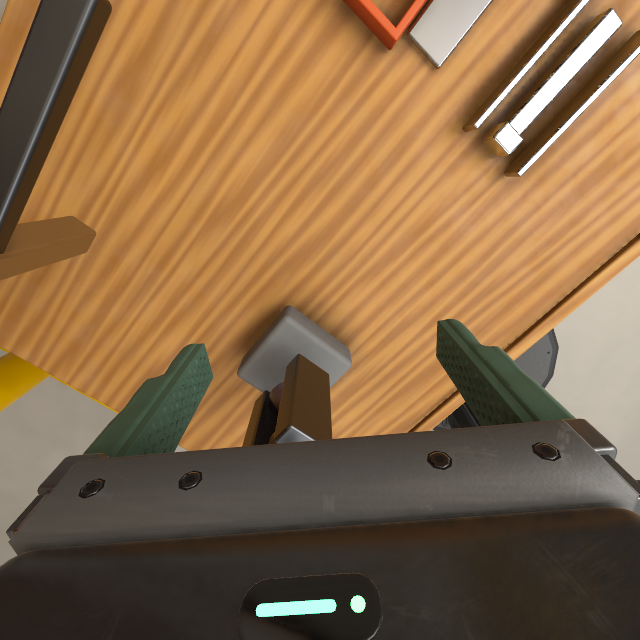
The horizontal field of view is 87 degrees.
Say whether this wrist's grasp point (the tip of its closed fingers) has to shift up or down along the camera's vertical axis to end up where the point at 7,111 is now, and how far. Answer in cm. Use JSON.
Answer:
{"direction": "up", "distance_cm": 14.0}

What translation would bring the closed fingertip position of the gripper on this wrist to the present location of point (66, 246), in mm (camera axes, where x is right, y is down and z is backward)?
(-240, -84, -151)

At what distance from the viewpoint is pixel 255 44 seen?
362mm

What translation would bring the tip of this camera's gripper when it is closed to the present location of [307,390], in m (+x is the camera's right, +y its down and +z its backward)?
(-0.014, 0.059, -0.186)

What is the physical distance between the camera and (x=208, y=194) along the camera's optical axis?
1.382 feet

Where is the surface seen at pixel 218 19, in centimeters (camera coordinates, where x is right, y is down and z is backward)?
(-10.7, -31.8, -35.3)

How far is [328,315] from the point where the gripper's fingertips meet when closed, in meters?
0.32

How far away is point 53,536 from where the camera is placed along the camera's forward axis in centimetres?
6.0

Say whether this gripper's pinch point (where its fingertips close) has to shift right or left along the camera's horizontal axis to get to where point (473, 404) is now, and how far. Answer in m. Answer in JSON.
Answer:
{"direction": "right", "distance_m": 0.056}

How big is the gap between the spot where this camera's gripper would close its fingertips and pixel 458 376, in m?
0.06

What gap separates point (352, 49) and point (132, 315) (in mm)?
439

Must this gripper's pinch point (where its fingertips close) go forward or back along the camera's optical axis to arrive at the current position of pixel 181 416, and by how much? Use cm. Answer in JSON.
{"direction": "back", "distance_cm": 3.2}

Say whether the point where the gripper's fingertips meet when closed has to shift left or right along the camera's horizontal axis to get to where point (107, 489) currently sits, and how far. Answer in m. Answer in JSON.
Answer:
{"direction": "left", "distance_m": 0.044}

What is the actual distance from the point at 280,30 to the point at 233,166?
147 mm

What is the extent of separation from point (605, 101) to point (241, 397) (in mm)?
611

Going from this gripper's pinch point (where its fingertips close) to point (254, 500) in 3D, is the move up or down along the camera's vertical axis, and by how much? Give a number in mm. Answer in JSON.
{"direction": "down", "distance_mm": 19}

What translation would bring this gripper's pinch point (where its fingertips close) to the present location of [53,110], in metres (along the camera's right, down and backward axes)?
(-0.163, -0.142, -0.041)

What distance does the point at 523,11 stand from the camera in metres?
0.35

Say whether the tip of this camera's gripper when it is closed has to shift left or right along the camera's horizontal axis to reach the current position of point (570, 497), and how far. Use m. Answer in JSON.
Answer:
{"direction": "right", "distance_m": 0.042}

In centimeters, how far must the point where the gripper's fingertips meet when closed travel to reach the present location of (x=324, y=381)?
23.5
